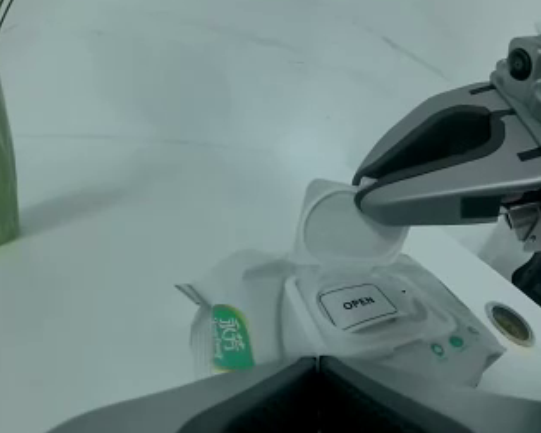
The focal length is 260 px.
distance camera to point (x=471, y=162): 0.10m
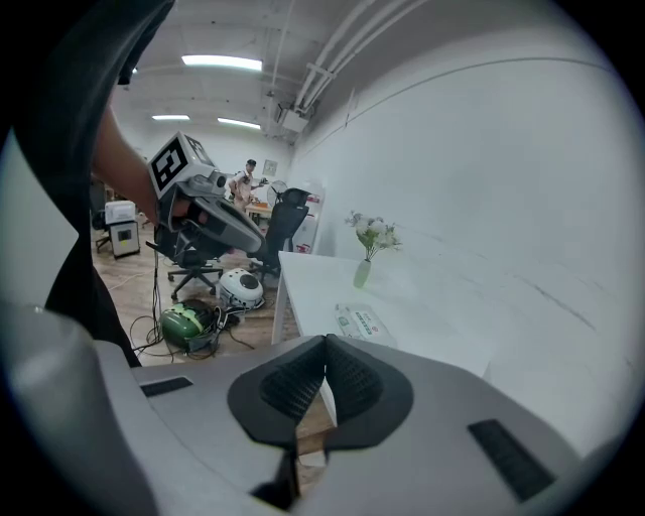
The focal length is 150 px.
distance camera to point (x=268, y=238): 1.62m
